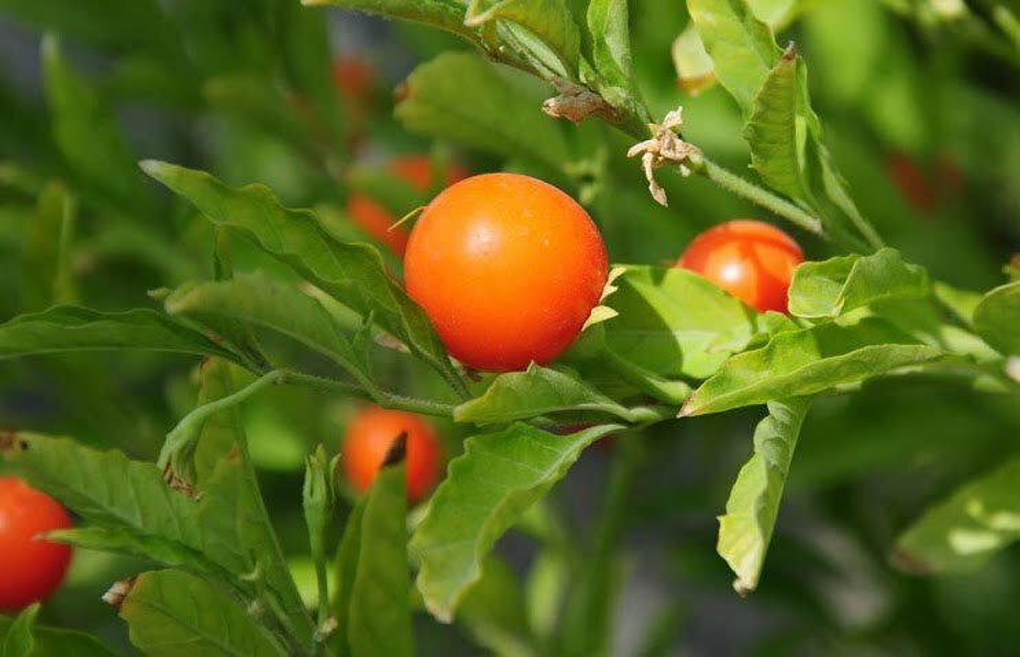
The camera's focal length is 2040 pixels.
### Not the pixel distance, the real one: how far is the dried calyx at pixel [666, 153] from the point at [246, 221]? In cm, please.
3.4 cm.

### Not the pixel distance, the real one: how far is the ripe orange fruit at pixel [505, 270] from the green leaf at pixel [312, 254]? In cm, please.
1.6 cm.

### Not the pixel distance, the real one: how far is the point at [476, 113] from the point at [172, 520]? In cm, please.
5.7 cm.

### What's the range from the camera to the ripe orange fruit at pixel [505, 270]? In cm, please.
16.2 cm.

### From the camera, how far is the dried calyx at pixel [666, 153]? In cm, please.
16.3 cm.

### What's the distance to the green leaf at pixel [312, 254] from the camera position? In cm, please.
16.5 cm.

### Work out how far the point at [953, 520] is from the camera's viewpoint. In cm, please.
19.6 cm.

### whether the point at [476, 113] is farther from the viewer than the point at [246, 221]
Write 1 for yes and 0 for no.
1

